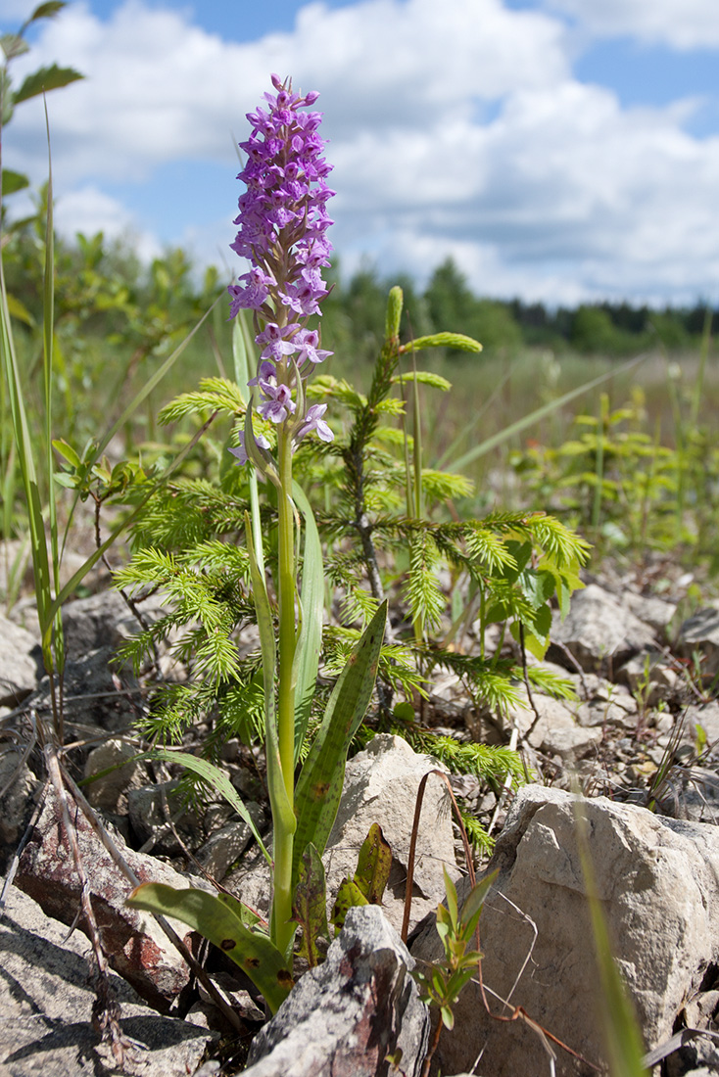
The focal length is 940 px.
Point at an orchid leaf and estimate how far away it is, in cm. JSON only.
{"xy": [308, 623], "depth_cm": 30.8}
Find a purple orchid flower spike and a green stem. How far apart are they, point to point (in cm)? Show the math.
Purple orchid flower spike: pixel (283, 257), depth ≈ 29.5 cm
Green stem: pixel (286, 691), depth ≈ 29.0 cm
Gap in the image plane ≈ 13.6 cm
Depth gap = 29.5 - 29.0 = 0.5 cm
Total distance = √(gap in the image plane² + depth gap²) = √(13.6² + 0.5²) = 13.6 cm
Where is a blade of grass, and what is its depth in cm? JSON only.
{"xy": [47, 400], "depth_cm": 35.8}
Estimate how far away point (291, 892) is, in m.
0.297
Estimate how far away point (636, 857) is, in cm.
28.8
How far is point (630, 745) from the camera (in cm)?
42.4
